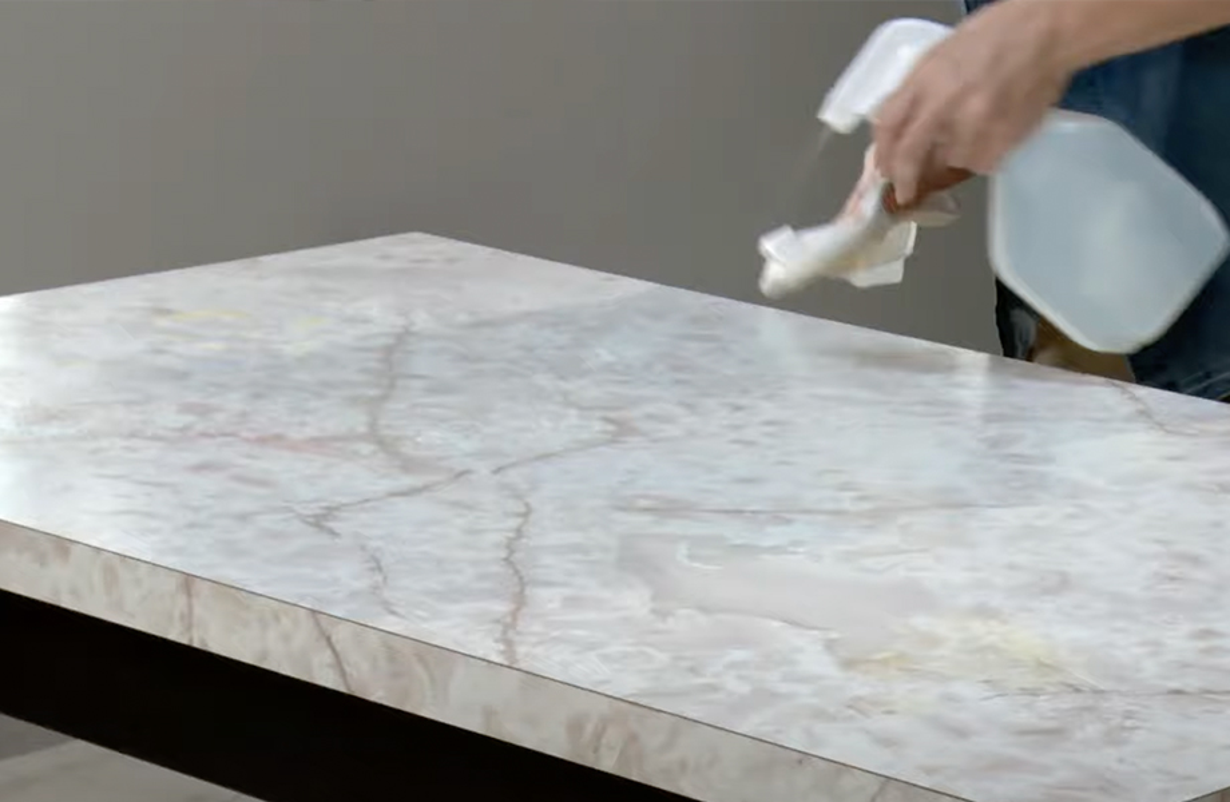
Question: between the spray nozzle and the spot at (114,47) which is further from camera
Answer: The spot at (114,47).

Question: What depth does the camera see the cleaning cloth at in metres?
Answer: 2.2 m.

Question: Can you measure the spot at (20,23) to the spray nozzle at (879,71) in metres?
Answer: 0.9 m.

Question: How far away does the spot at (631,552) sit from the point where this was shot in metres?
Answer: 1.7 m.

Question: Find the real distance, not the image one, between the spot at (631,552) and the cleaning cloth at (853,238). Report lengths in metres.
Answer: 0.5 m.

